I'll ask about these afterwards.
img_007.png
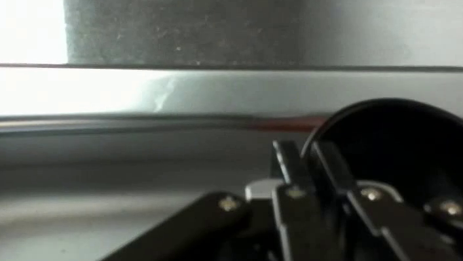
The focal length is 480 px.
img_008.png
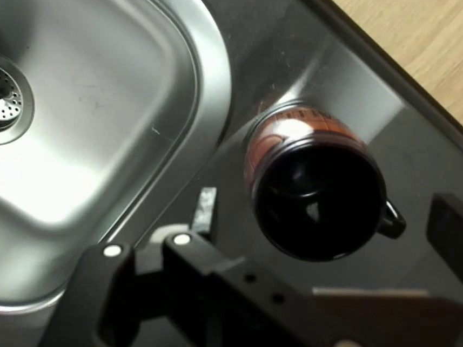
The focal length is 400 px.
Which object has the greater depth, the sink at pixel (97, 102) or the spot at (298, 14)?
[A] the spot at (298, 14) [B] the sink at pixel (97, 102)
B

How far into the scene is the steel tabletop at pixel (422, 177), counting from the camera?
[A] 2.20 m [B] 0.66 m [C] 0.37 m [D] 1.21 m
C

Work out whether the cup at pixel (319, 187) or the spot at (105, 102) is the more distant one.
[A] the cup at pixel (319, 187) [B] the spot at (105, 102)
B

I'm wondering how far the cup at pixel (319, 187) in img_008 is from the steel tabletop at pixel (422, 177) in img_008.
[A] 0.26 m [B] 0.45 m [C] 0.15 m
C

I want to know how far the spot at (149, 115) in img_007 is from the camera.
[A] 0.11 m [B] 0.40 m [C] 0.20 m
C

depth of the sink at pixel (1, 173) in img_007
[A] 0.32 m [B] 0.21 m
B

